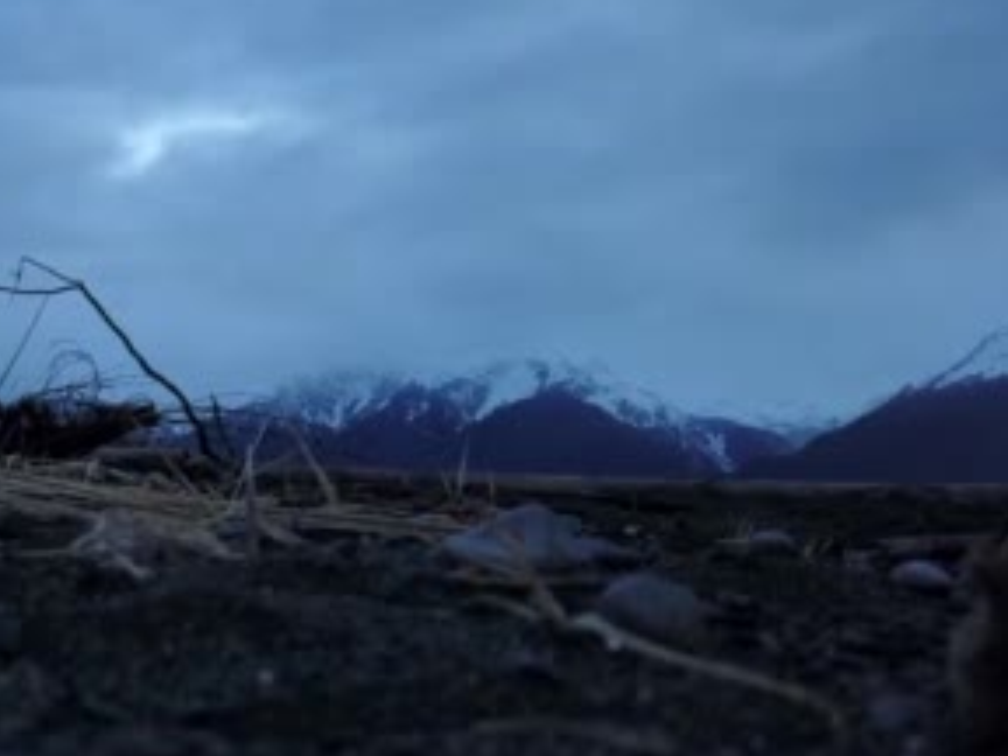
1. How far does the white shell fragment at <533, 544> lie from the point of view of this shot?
811 mm
